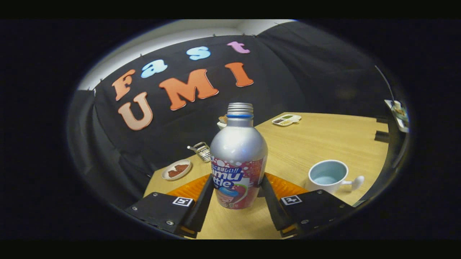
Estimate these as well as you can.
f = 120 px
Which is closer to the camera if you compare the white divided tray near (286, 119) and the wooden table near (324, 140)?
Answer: wooden table
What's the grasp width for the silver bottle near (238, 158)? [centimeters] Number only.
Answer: 5.6
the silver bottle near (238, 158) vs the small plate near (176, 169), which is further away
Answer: small plate
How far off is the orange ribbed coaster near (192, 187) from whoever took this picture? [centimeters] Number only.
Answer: 10.4
